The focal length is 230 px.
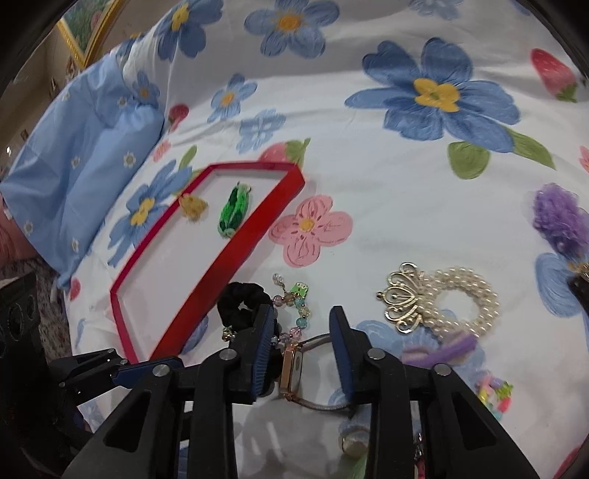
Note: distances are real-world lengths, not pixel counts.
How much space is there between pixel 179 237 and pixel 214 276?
0.507 feet

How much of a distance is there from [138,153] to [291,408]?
0.768 m

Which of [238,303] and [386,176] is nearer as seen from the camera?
[238,303]

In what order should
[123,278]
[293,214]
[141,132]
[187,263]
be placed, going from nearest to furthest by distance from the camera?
[293,214] → [187,263] → [123,278] → [141,132]

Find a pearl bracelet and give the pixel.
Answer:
[460, 308]

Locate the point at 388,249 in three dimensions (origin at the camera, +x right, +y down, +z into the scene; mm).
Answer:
(72, -3, 172)

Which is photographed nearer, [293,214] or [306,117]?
[293,214]

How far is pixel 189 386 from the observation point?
62mm

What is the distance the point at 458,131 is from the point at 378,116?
0.114 m

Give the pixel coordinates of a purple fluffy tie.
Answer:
(561, 217)

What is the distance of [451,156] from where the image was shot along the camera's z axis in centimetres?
18.7

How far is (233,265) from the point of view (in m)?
0.214

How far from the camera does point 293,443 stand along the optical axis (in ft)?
0.382

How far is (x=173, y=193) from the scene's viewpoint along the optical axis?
38.2 cm

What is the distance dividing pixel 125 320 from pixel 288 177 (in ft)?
1.007

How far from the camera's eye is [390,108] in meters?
0.261

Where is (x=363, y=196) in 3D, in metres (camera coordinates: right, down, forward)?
(0.062, -0.054, 0.209)

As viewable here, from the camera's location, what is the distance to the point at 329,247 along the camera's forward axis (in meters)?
0.197

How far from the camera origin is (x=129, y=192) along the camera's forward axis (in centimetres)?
50.0
